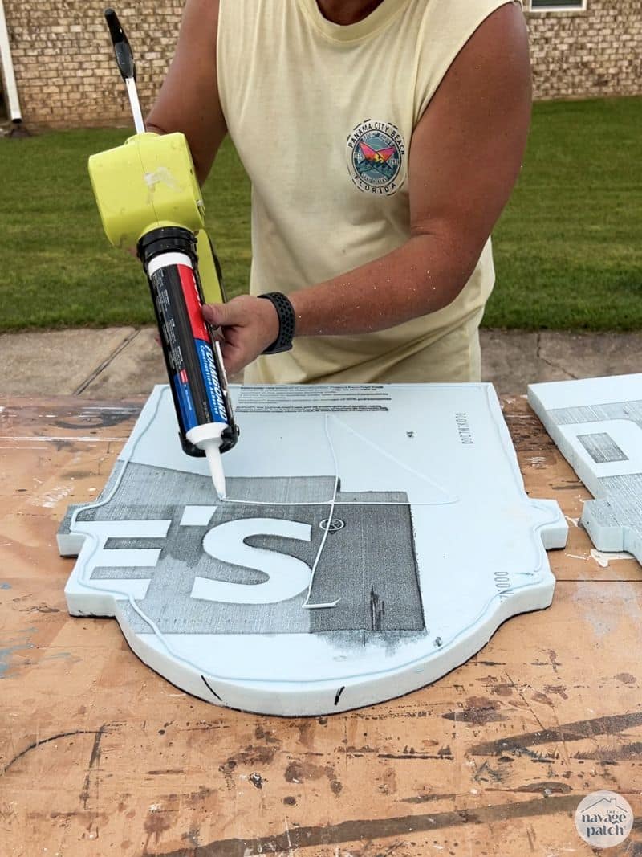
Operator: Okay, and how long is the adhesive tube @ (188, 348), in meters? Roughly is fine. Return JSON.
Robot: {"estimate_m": 0.26}
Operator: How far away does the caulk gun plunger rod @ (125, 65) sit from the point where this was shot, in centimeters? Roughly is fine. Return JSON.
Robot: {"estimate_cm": 132}
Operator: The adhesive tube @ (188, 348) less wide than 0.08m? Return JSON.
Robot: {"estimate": true}
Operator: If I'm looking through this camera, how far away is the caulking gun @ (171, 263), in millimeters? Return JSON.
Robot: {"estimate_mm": 1216}
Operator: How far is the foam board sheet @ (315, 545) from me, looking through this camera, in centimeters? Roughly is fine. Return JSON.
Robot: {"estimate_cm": 118}
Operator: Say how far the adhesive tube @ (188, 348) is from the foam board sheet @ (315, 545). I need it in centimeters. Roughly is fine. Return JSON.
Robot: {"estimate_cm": 23}
